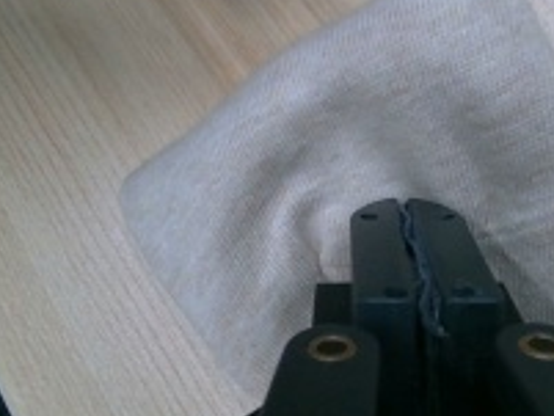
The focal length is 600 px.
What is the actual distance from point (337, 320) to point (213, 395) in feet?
0.210

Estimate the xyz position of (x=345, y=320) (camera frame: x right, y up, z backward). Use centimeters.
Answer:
(0.9, -1.4, -7.3)

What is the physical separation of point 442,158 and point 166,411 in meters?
0.079

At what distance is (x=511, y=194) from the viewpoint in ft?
0.320

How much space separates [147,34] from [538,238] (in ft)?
0.347

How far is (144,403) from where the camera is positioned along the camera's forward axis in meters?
0.133

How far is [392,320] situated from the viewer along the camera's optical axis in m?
0.065

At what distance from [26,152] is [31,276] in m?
0.031

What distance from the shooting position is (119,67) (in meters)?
0.152

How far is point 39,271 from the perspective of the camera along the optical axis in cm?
14.8

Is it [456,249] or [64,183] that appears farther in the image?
[64,183]

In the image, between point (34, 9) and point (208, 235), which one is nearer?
point (208, 235)

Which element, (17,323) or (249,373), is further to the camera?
(17,323)

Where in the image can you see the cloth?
[458,95]

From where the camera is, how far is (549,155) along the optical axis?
9.6 cm

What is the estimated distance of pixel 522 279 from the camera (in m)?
0.093

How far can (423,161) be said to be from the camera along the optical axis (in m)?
0.104

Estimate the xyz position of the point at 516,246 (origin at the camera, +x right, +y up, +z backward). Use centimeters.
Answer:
(3.9, -0.6, -9.4)
